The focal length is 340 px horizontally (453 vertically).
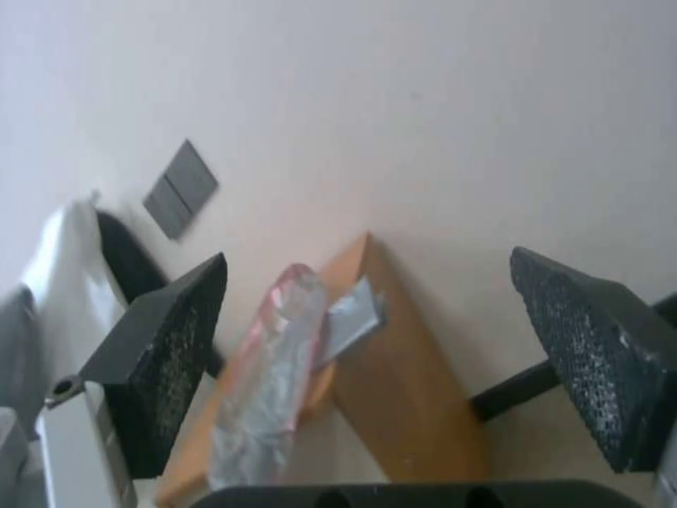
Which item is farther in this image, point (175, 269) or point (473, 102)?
point (175, 269)

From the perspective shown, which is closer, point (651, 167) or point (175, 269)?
point (651, 167)

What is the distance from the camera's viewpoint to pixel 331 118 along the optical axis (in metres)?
0.597

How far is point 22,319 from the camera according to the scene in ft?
2.127

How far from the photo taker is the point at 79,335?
0.693m

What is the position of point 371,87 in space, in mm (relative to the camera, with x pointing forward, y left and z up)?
(564, -54, 208)

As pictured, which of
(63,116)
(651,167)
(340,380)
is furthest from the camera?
(63,116)

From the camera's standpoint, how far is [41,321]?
675 millimetres

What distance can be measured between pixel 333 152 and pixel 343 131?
3.4 cm

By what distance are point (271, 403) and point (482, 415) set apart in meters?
0.563

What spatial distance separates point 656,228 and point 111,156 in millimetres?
1029

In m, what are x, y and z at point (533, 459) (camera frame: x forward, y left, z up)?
(0.670, -0.385, -0.303)

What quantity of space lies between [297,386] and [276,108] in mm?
368

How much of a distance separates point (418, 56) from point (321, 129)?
18.5cm

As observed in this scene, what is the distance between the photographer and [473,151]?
22.82 inches

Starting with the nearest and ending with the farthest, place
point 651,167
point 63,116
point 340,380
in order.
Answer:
point 340,380 → point 651,167 → point 63,116

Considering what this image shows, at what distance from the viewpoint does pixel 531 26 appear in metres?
0.493

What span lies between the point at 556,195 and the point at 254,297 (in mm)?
618

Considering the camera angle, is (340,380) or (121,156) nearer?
(340,380)

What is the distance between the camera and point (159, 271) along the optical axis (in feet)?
2.659

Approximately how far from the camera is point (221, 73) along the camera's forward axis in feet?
1.954

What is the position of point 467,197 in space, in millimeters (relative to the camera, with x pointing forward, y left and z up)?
(614, -231, 78)

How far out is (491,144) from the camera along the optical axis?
569 millimetres
